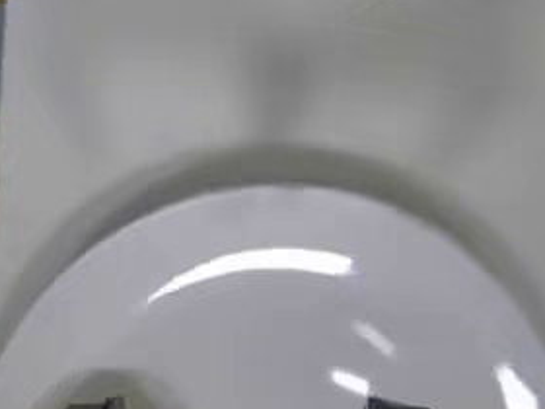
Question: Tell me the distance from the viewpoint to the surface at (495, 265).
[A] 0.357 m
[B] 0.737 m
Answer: [A] 0.357 m

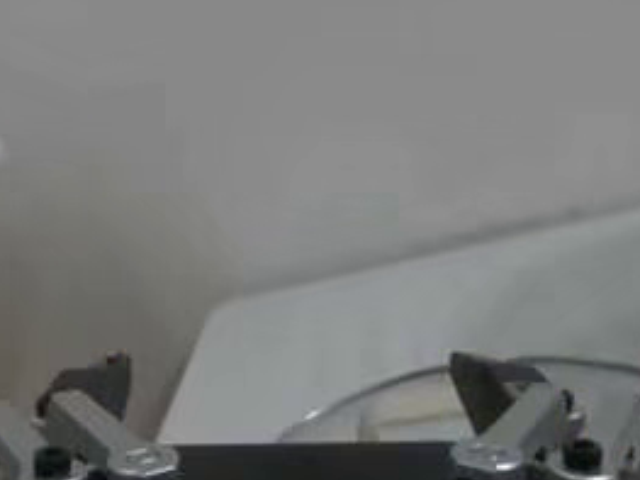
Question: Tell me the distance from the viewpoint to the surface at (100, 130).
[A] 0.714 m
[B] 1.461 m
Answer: [A] 0.714 m

